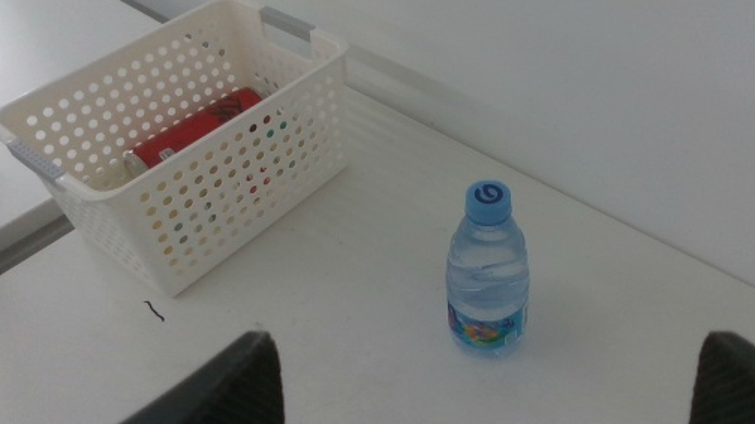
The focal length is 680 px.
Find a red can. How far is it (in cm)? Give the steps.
Pixel: (143, 155)
Edges: (125, 167), (256, 93)
Size in pixels = sqrt((256 - 125)**2 + (167 - 93)**2) = 150 px
Actual size ~ 15.9 cm
Distance = focal length * actual size / size in pixels = 680 * 15.9 / 150 = 72.1 cm
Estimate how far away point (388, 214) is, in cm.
68.0
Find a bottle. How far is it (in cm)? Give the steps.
Pixel: (489, 282)
Edges: (447, 268), (528, 268)
Size in pixels = 528 - 447 = 81 px
Actual size ~ 5.9 cm
Distance = focal length * actual size / size in pixels = 680 * 5.9 / 81 = 49.5 cm
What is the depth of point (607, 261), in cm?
63.9
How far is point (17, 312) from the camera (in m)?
0.601
